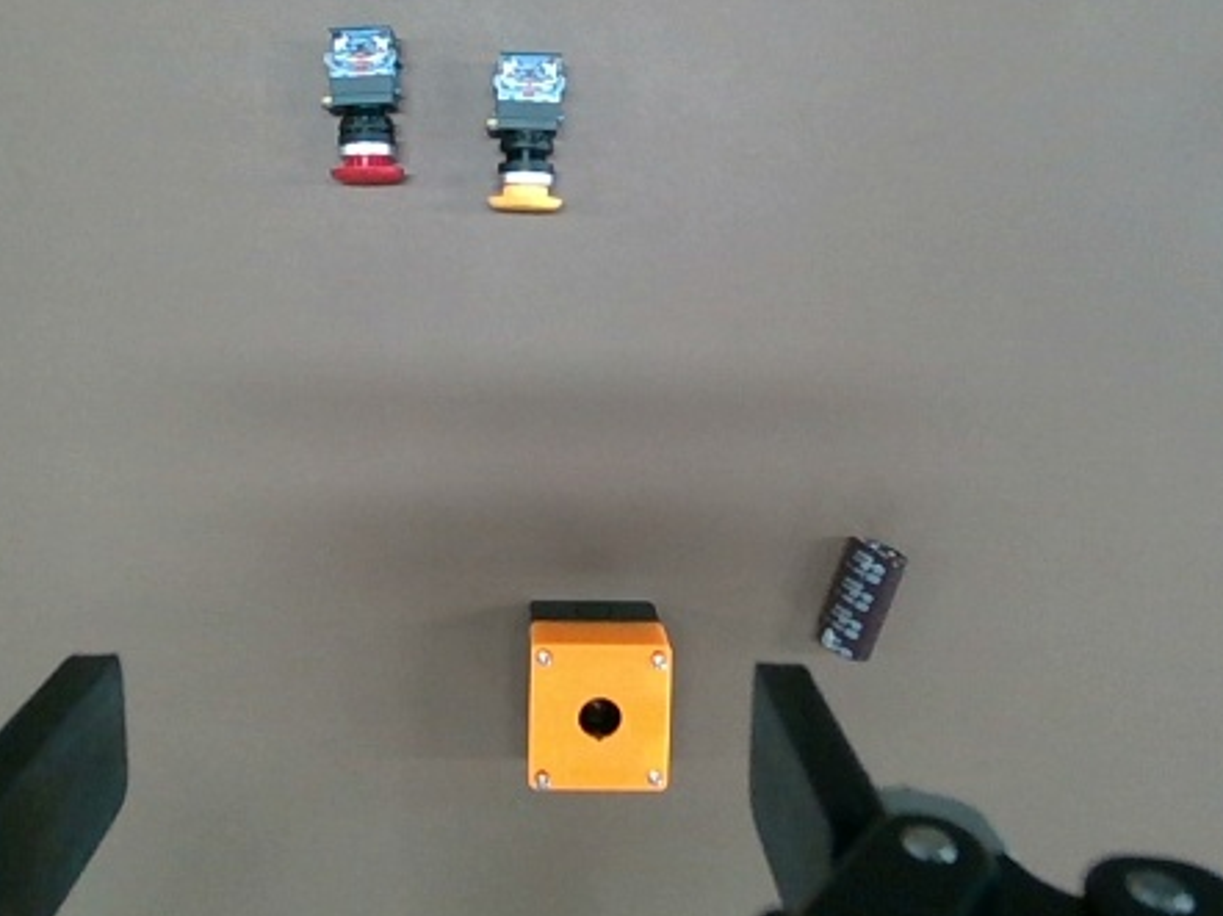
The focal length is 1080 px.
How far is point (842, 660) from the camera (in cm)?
60.7
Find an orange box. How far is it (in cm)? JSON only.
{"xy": [601, 654], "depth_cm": 54.3}
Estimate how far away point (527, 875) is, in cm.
61.9
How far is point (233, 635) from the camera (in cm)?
60.4
